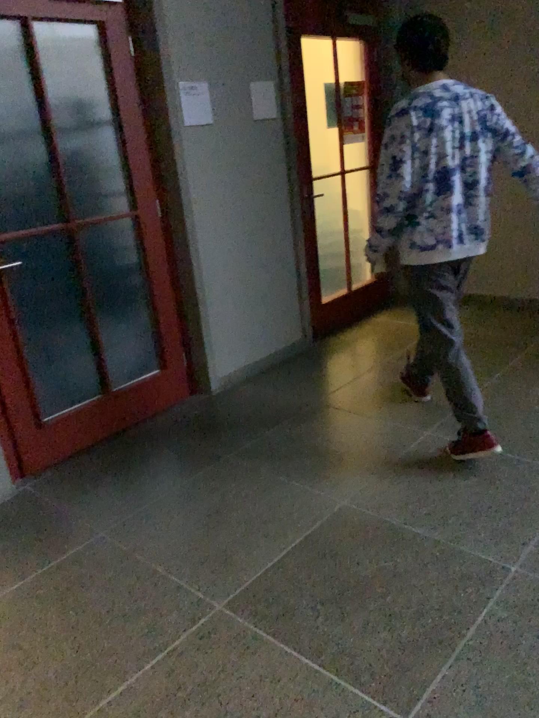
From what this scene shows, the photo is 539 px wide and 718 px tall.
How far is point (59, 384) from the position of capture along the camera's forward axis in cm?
291

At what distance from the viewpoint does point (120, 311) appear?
3391 mm

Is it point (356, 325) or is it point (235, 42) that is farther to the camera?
point (356, 325)

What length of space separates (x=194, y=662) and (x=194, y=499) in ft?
2.78

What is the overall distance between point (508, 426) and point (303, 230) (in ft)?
6.30

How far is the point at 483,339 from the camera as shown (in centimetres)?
399

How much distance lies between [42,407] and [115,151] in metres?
1.35

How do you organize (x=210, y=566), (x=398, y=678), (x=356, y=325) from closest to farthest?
(x=398, y=678), (x=210, y=566), (x=356, y=325)

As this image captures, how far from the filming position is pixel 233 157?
3.49 meters

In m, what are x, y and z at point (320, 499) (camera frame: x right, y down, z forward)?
(0.21, 0.60, 2.43)

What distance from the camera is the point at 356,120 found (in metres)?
4.45

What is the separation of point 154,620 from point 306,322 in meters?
2.61

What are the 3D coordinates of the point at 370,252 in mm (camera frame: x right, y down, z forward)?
(452, -437, 2652)

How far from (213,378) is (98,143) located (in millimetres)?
1447

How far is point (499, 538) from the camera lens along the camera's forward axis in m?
2.08

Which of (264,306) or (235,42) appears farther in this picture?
(264,306)

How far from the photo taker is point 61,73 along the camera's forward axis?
2.77m

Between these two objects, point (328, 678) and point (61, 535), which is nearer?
point (328, 678)

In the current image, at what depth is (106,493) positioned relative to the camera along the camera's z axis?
2.63 metres

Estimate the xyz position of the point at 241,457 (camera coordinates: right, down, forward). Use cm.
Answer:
(-13, 50, 283)

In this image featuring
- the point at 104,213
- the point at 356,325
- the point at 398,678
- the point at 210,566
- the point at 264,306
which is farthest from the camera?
the point at 356,325

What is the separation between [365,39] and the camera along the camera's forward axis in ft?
14.4

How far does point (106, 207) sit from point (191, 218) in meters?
0.49
